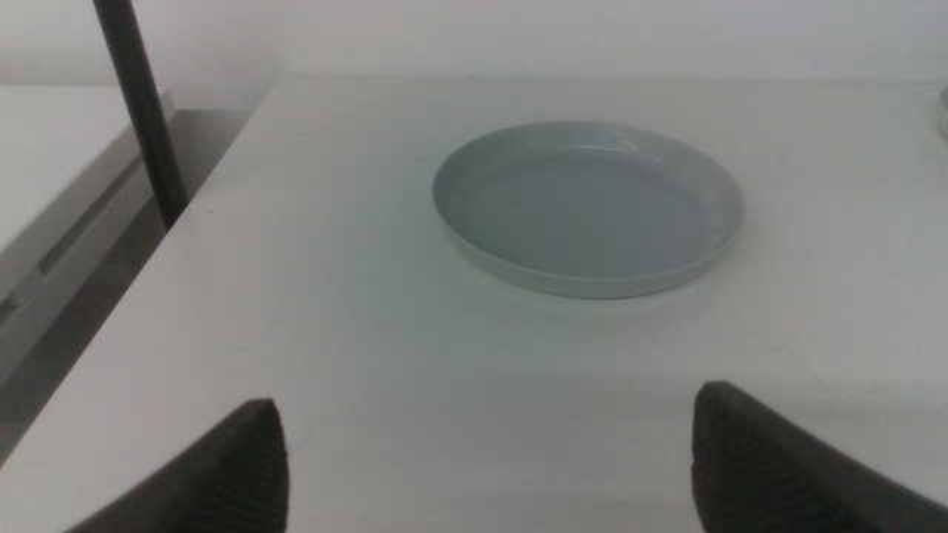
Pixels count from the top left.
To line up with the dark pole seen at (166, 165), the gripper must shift left.
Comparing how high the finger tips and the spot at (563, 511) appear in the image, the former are higher.
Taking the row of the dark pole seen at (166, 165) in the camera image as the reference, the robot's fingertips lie below it.
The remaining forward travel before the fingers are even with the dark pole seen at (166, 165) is 12.8 inches.
